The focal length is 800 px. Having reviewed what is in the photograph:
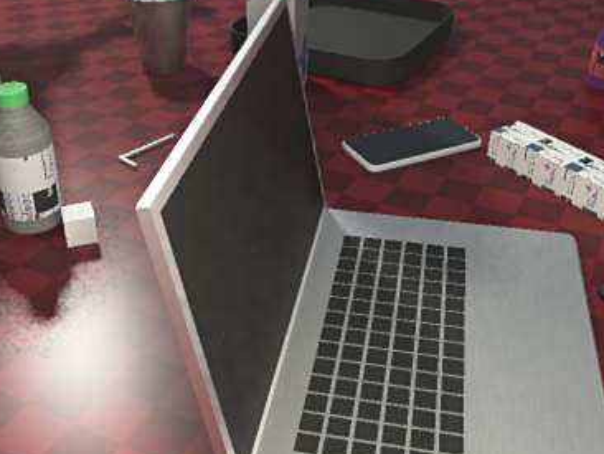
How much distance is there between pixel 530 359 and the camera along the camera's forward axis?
2.042 feet

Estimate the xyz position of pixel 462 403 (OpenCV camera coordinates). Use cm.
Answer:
(11.4, 12.5, 58.1)

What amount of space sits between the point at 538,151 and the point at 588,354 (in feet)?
0.948

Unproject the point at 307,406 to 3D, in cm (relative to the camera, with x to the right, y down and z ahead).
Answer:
(0.4, 12.7, 57.4)

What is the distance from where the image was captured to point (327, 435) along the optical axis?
0.554 m

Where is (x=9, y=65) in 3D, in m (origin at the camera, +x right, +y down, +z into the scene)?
(-0.421, -0.233, 1.135)

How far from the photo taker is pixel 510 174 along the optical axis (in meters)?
0.886

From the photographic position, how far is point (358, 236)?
29.76 inches

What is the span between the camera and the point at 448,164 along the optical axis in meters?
0.903

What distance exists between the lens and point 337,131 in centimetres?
96.8

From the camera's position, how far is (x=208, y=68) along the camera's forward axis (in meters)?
1.130

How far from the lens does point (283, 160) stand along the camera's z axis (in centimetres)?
64.6

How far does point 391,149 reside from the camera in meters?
0.913
